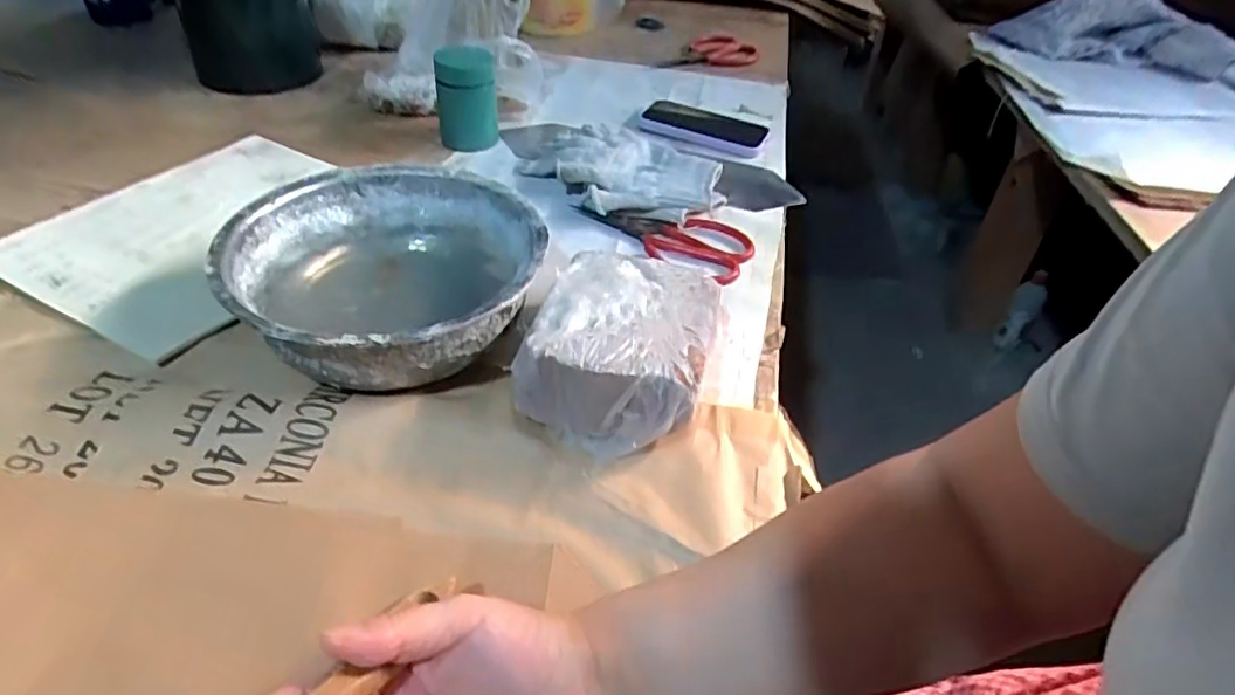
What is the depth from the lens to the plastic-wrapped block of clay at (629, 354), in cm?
47.8
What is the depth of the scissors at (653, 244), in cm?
64.9
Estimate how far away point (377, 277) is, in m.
0.462
